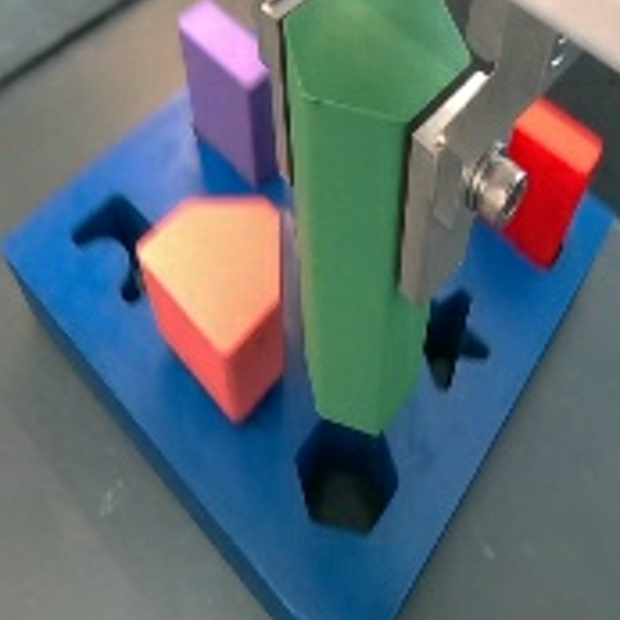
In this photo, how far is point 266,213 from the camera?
22.7 cm

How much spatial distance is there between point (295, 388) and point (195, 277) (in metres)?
0.063

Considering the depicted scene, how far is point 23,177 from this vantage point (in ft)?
1.214

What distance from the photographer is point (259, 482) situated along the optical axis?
0.231 meters

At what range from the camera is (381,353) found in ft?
0.504

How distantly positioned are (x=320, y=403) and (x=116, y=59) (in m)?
0.324

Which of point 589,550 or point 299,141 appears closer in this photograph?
point 299,141

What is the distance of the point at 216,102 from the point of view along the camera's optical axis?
285mm

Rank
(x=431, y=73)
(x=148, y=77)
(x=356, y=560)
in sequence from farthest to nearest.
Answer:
(x=148, y=77) → (x=356, y=560) → (x=431, y=73)

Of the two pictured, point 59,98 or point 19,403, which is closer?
point 19,403

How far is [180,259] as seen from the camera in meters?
0.216

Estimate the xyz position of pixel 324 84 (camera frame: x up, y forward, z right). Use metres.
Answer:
(0.034, 0.112, 0.003)

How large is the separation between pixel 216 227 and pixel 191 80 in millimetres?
99

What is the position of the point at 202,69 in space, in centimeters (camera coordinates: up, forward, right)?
(9.0, 28.1, -5.3)

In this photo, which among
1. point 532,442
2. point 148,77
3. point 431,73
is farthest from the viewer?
point 148,77

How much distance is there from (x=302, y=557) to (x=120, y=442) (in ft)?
0.402

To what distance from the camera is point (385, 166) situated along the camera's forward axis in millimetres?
115

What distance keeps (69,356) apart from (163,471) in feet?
0.248

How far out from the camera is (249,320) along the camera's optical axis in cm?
20.4

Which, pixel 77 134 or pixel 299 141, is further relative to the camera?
pixel 77 134

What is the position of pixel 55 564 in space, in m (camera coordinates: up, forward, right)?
(-0.089, 0.266, -0.119)

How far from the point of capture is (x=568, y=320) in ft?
1.070

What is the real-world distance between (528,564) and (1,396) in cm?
27.8
